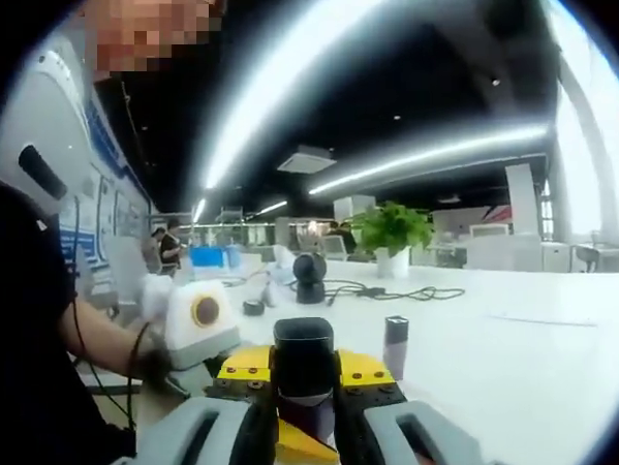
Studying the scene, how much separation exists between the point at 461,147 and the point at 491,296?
11.666 ft

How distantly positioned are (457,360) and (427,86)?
2.745m

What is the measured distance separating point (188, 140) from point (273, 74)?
6.099ft

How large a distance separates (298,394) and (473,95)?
3161mm

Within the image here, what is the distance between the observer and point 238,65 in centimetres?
162.8

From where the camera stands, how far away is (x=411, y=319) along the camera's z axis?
38.8 cm

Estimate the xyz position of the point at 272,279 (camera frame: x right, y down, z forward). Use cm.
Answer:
(-14.4, 18.1, 82.6)

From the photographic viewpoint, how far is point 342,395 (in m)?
0.063

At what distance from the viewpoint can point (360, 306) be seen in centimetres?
51.7

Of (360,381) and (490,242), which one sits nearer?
(360,381)

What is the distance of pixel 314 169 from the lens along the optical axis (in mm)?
4336

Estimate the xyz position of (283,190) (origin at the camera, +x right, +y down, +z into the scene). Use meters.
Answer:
(-0.655, -1.066, 5.474)

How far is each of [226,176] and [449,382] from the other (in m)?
4.942

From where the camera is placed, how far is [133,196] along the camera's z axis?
3.121 m

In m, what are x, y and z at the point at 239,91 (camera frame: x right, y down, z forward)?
(-0.808, -1.629, 2.039)

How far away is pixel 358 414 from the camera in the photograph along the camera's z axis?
0.051 m

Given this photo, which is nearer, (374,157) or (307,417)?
(307,417)

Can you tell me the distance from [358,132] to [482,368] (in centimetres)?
341.6

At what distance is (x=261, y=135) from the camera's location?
122.47 inches

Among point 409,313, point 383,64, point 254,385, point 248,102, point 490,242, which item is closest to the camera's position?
point 254,385

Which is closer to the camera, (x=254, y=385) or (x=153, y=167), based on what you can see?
(x=254, y=385)

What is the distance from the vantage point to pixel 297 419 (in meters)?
0.082

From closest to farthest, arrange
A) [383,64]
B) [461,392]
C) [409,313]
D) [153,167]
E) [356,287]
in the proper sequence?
[461,392]
[409,313]
[356,287]
[383,64]
[153,167]
